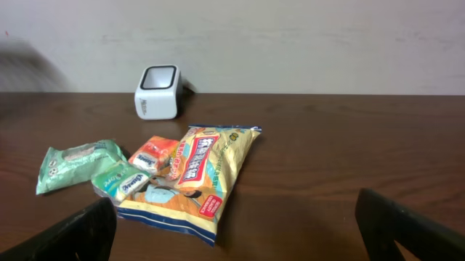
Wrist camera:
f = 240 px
- In the approach direction, what's the distance between the fingertips and the snack bag at (70, 165), in centimetres? No need to be exact.
- 21 cm
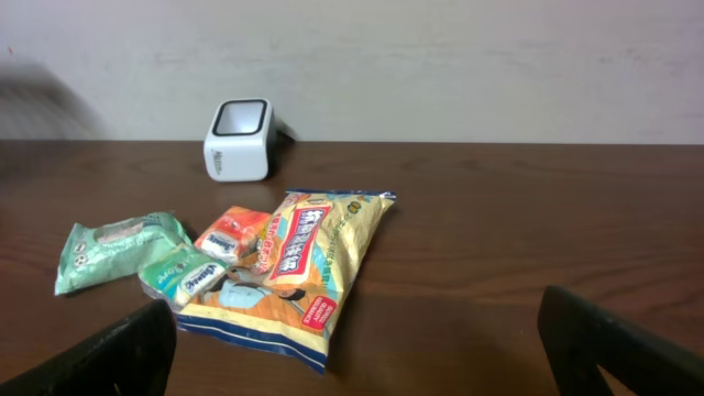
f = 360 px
- In the approach direction, what's the distance between the fingertips and the snack bag at (106, 252), in centimetres? No need to be exact.
- 21 cm
